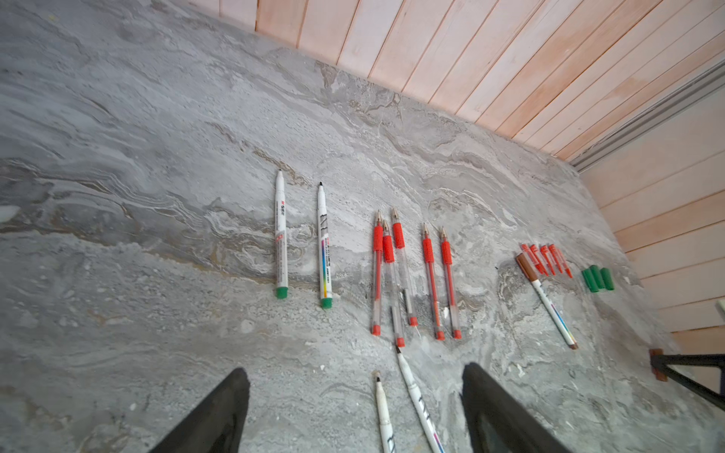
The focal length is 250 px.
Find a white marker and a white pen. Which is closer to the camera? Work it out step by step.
White marker: pixel (386, 427), depth: about 21.7 cm
White pen: pixel (280, 216), depth: about 25.0 cm
Compare the depths: 21.7 < 25.0
Answer: white marker
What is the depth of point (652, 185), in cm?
63.8
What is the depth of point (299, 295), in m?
0.235
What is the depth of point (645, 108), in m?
0.632
